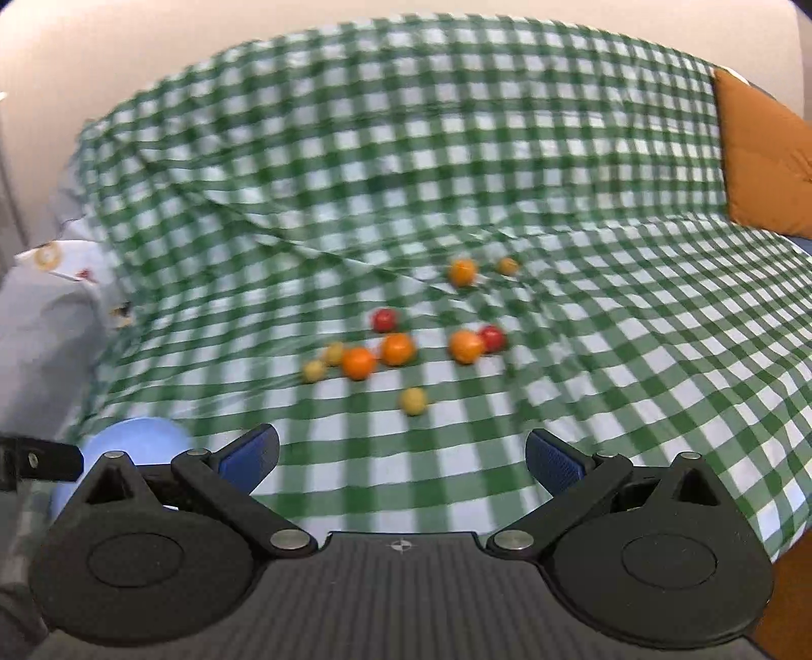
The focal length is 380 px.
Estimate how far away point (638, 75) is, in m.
0.54
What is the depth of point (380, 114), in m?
0.56
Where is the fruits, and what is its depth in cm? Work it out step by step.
Location: (396, 350)
Edges: (379, 349), (416, 349)
Span in the image = 416 − 379 = 37 px
True span ≈ 4.0 cm
Depth = focal length × true span ÷ span in the image = 380 × 4.0 ÷ 37 = 41.1 cm
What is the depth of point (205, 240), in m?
0.59
